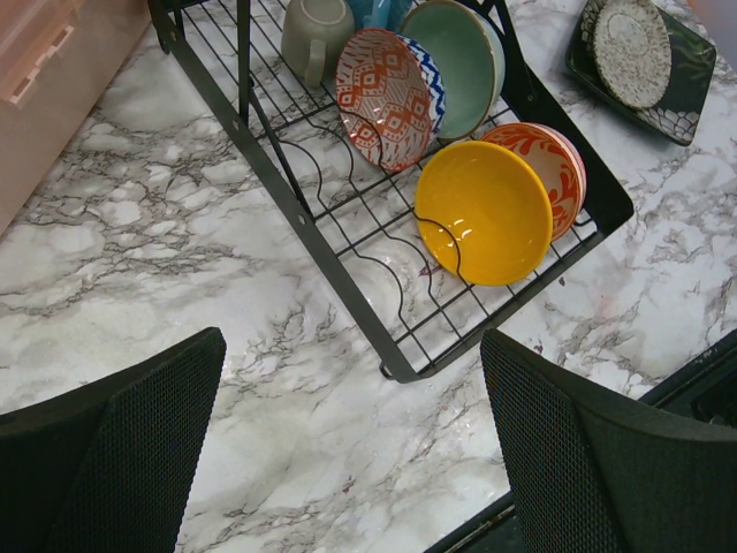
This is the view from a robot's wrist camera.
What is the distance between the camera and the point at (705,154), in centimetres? ~57.6 centimetres
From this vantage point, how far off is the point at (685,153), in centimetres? ~56.8 centimetres
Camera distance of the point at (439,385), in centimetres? ~40.3 centimetres
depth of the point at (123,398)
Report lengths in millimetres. ~90 millimetres
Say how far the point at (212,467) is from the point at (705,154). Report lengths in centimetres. ~67.3 centimetres
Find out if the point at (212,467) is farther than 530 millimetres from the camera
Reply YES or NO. NO
